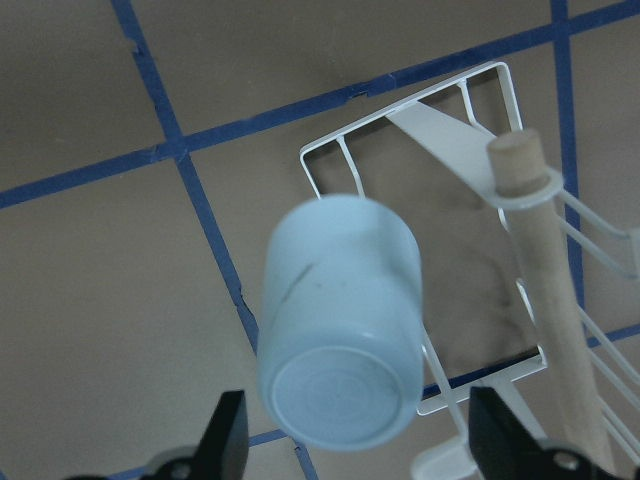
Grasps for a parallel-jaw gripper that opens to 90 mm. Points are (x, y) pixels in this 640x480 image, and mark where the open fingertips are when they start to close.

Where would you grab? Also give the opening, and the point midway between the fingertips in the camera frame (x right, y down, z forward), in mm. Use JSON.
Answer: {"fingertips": [[435, 245], [584, 255]], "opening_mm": 54, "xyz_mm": [65, 4, 160]}

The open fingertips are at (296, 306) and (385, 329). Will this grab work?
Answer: No

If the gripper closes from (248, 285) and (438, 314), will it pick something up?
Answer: Yes

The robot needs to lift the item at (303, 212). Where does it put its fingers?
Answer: [[241, 293], [435, 341]]

